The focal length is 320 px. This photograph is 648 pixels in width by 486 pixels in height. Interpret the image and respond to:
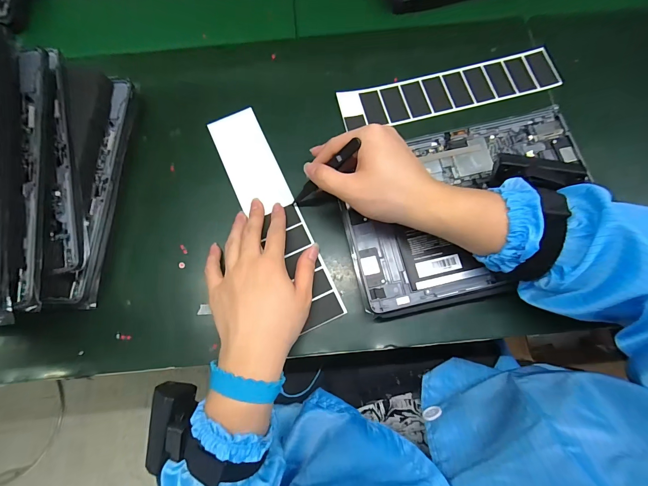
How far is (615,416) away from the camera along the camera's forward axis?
22.7 cm

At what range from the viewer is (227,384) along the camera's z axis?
0.258m

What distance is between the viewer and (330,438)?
0.364 m

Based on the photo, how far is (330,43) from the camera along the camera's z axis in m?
0.395

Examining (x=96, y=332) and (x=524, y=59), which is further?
(x=524, y=59)

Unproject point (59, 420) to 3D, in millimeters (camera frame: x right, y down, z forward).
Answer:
(-808, 542, 976)

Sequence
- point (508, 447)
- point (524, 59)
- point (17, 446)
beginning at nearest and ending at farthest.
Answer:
point (508, 447) < point (524, 59) < point (17, 446)

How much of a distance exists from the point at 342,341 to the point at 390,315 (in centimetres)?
5.6

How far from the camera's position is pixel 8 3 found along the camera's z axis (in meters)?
0.425

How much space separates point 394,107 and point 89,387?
3.930 feet

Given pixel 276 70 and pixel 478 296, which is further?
pixel 276 70

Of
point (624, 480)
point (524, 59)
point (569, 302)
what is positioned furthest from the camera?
point (524, 59)

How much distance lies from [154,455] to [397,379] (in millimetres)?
288

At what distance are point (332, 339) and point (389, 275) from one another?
8.6 centimetres

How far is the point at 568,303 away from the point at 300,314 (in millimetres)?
226

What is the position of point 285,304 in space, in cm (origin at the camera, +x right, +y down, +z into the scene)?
(-3.4, 5.5, 28.5)

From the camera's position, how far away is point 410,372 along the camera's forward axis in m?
0.436

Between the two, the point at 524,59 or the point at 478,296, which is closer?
the point at 478,296

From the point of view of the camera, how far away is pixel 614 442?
0.213 metres

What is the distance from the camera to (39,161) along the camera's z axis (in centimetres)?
29.2

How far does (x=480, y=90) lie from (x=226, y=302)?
0.381 meters

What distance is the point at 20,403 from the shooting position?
38.16 inches

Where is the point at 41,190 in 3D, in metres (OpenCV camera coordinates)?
(-0.253, -0.047, 0.286)
